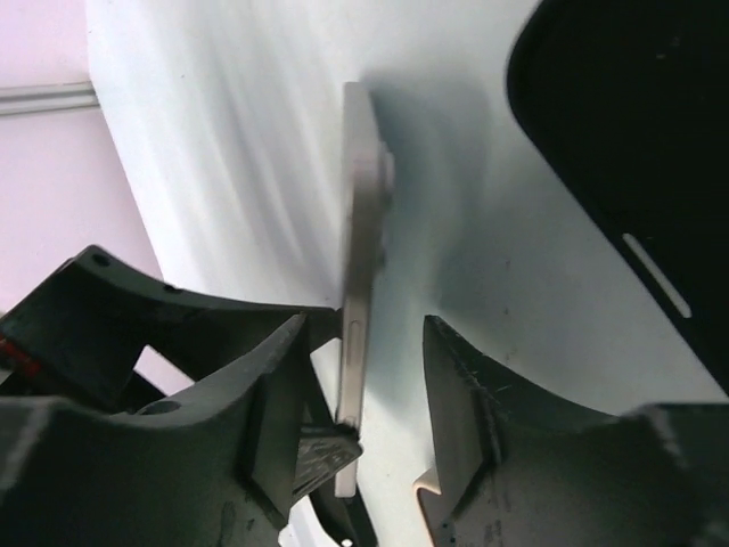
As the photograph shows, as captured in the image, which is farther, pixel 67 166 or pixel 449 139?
pixel 67 166

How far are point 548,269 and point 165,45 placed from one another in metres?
0.31

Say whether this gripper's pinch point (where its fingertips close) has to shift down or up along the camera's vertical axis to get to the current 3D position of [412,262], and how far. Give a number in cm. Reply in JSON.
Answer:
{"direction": "up", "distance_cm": 2.2}

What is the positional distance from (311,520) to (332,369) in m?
0.22

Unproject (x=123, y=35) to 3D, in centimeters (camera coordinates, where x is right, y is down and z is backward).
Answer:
(-22.1, -21.6, -39.6)

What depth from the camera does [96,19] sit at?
18.55 inches

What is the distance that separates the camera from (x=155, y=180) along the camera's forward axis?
478 millimetres

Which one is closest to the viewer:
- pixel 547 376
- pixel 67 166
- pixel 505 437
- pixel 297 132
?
pixel 505 437

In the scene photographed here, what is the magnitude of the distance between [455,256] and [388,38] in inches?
2.74

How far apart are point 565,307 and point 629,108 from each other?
0.164 ft

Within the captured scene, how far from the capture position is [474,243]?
0.434 feet

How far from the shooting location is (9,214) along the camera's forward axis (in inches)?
24.08

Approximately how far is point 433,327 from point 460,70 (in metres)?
0.07

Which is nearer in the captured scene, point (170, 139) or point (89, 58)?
point (170, 139)

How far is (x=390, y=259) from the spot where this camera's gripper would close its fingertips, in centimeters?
3.2

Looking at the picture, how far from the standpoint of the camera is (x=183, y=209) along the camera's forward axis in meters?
0.41

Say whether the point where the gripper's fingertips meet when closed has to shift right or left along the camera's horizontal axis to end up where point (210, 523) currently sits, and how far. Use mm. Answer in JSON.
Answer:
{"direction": "left", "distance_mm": 23}

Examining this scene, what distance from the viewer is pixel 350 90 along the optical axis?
0.471ft

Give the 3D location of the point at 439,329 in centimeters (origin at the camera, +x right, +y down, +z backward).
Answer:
(2.0, 1.5, -12.9)

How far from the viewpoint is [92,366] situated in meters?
0.17

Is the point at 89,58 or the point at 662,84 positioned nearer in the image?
the point at 662,84

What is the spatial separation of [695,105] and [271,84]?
17.2 centimetres

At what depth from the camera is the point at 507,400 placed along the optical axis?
0.263 feet

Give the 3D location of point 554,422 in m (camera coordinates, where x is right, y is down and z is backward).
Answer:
(0.027, 0.022, -0.066)

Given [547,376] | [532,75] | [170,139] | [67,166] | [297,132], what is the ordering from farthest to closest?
1. [67,166]
2. [170,139]
3. [297,132]
4. [547,376]
5. [532,75]

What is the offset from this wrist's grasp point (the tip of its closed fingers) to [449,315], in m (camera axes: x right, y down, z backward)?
(0.028, -0.004, -0.003)

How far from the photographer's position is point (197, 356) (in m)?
0.21
